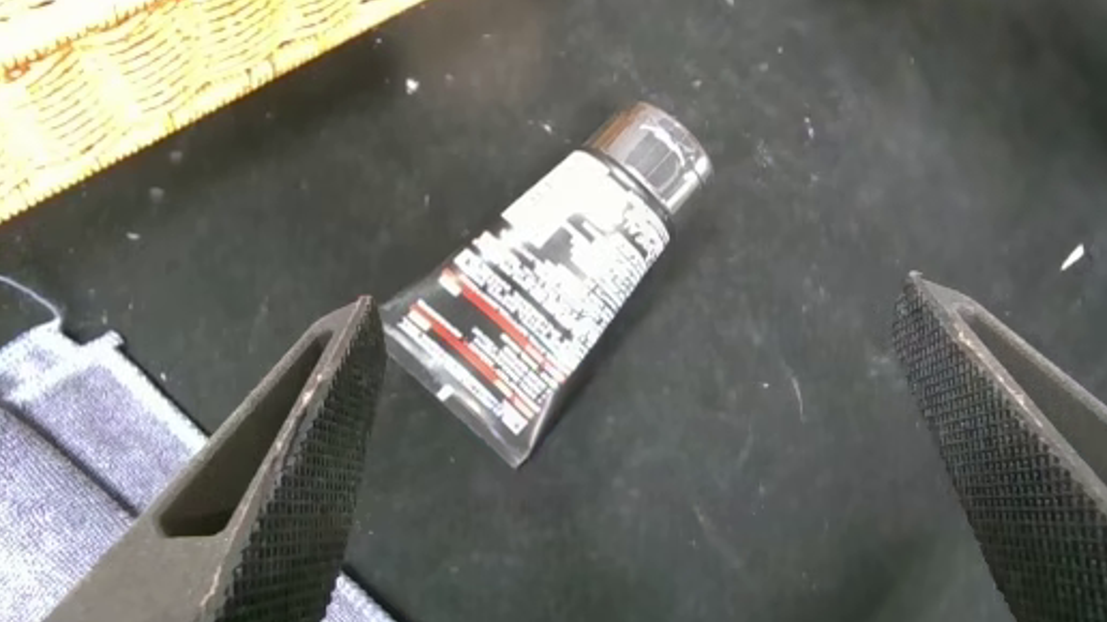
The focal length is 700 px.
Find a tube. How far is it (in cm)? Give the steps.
Position in the image: (498, 324)
Opposite edges: (440, 398), (685, 128)
Size in the image = √((685 − 440)² + (398 − 128)²) = 365 px
Real size ≈ 13.1 cm
Distance = focal length × real size ÷ size in the image = 700 × 13.1 ÷ 365 = 25.1 cm
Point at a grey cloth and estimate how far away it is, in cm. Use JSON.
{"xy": [54, 442], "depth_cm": 20.8}
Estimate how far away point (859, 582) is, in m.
0.264
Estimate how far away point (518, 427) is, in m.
0.245
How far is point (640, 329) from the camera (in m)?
0.271
